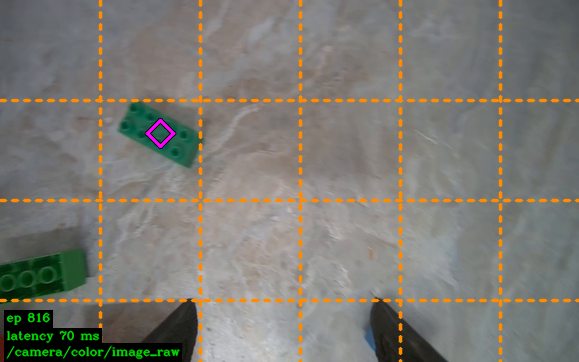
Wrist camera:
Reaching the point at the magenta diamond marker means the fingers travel 11.0 cm left, 5.0 cm up and 12.3 cm forward.
